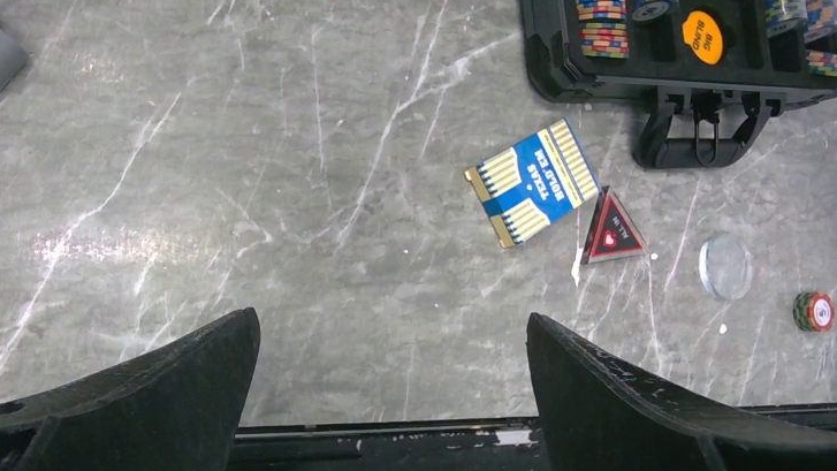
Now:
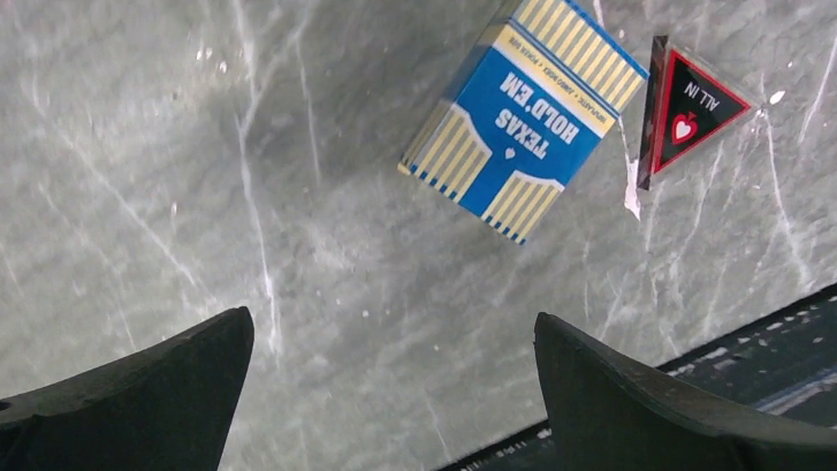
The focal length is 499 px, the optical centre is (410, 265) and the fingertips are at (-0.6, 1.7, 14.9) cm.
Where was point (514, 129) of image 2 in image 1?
[535, 176]
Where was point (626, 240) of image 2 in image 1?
[568, 297]
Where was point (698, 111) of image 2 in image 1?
[617, 234]
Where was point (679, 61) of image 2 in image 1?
[612, 203]
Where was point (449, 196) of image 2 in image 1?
[491, 193]
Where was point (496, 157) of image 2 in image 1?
[522, 185]
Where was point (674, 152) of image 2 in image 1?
[603, 250]
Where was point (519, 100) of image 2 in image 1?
[541, 164]
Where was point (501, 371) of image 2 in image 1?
[469, 352]
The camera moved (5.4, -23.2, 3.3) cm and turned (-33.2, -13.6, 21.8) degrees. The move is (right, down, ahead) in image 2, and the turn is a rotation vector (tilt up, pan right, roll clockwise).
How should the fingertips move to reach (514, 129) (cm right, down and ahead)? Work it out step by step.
In image 1: (535, 176)
Lens distortion: small
Corrected for the turn = (535, 176) rotated by (33.2, 13.6, -21.8) degrees = (614, -338)
Parallax in y = -338 - 129 = -467 px
Pixels from centre = -338 - 265 = -603 px
Depth = (focal length * move down - pixels from centre * move ahead) / parallax = (499 * (-23.2) - (-603) * 3.3) / (-467) = (-11576.8 - (-1989.9)) / (-467) = -9586.9 / (-467) = 20.5 cm
Right of the camera = (x - centre x) * depth / focal length = (514 - 410) * 20.5 / 499 = 4.3 cm
Down from the camera = (y - centre y) * depth / focal length = (129 - 265) * 20.5 / 499 = -5.6 cm
From the fingertips = (right, down, depth) - fingertips = (4.3, -5.6, 20.5) - (-0.6, 1.7, 14.9) = (4.9, -7.3, 5.6) cm
Is that point where the fingertips would close? no
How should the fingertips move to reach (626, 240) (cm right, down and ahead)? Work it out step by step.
In image 1: (568, 297)
Lens distortion: small
Corrected for the turn = (568, 297) rotated by (33.2, 13.6, -21.8) degrees = (695, -147)
Parallax in y = -147 - 240 = -387 px
Pixels from centre = -147 - 265 = -412 px
Depth = (focal length * move down - pixels from centre * move ahead) / parallax = (499 * (-23.2) - (-412) * 3.3) / (-387) = (-11576.8 - (-1359.6)) / (-387) = -10217.2 / (-387) = 26.4 cm
Right of the camera = (x - centre x) * depth / focal length = (626 - 410) * 26.4 / 499 = 11.4 cm
Down from the camera = (y - centre y) * depth / focal length = (240 - 265) * 26.4 / 499 = -1.3 cm
From the fingertips = (right, down, depth) - fingertips = (11.4, -1.3, 26.4) - (-0.6, 1.7, 14.9) = (12.0, -3.0, 11.5) cm
Is that point where the fingertips would close? no
